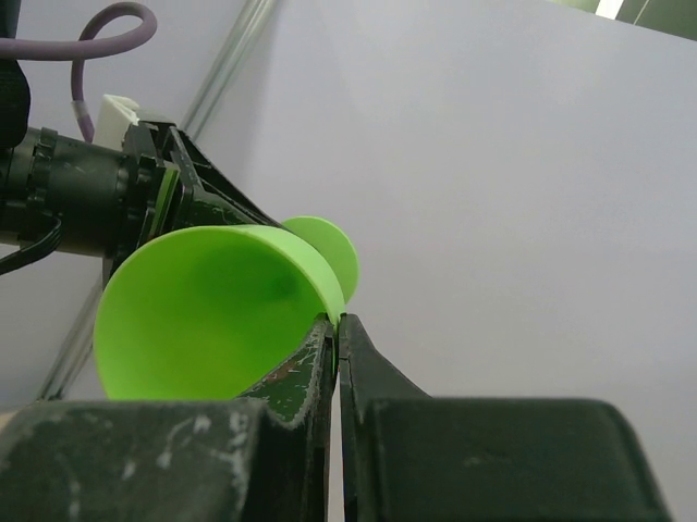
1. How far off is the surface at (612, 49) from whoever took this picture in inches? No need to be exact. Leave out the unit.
23
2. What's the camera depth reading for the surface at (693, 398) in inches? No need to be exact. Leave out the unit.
20
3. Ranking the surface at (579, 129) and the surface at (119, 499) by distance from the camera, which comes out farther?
surface at (579, 129)
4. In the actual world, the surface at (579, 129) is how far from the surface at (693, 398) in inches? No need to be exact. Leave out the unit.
14
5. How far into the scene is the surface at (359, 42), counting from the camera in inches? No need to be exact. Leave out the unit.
27
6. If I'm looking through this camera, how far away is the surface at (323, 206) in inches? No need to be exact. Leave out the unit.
26
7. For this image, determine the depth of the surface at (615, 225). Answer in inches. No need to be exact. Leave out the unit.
21
